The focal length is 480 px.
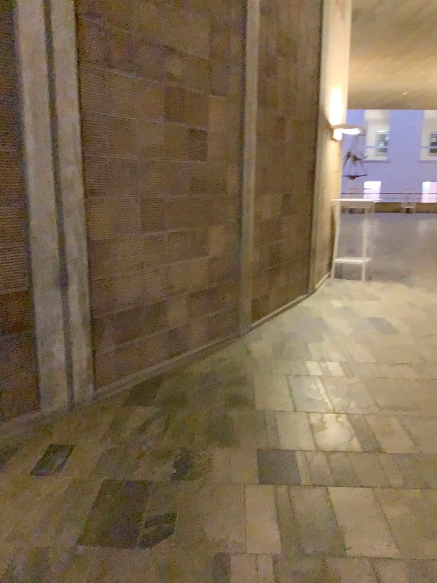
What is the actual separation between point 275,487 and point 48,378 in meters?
1.49

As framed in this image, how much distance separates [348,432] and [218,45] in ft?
9.92

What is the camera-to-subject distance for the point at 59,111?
2.72 m

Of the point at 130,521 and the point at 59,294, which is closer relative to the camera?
the point at 130,521

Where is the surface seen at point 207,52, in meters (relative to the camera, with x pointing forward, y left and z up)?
(3.71, 0.08, 1.78)

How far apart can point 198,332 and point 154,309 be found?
60 cm

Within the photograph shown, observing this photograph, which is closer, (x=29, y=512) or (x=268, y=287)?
(x=29, y=512)

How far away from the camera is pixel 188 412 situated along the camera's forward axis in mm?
3061

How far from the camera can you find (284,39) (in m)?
4.67

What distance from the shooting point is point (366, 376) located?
3.65m

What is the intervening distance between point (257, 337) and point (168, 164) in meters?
1.83

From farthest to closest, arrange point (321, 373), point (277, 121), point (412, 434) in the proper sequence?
point (277, 121), point (321, 373), point (412, 434)

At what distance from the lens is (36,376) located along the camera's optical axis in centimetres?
286

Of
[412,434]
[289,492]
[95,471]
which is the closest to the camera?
[289,492]

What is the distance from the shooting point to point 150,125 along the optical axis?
330 centimetres

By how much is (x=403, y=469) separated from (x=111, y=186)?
7.67ft

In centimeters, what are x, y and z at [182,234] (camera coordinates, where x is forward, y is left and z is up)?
(374, 27, 39)

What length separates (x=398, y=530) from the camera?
2.03 m

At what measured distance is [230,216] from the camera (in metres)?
4.23

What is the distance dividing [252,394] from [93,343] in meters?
1.13

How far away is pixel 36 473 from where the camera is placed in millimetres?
2410

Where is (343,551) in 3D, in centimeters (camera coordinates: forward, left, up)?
(191, -50, -105)

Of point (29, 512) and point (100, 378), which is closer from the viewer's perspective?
point (29, 512)
